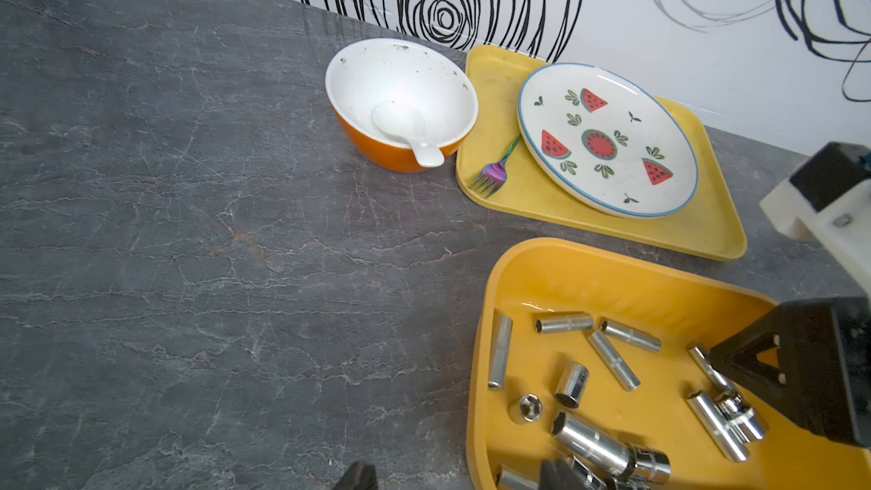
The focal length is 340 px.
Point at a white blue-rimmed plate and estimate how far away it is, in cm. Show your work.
Location: (607, 141)
Endpoints: (525, 82), (688, 201)
Span in the image = √((688 - 525)² + (201 - 82)²) = 202 px
Physical span ≈ 20.4 cm
Depth = focal length × physical span / span in the image = 340 × 20.4 / 202 = 34.3 cm
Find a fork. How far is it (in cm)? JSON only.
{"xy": [492, 177], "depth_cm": 31.3}
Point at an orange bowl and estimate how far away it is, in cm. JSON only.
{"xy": [377, 69], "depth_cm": 29.2}
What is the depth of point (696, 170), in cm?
36.3
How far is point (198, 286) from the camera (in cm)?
22.2
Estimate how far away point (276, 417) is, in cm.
20.0
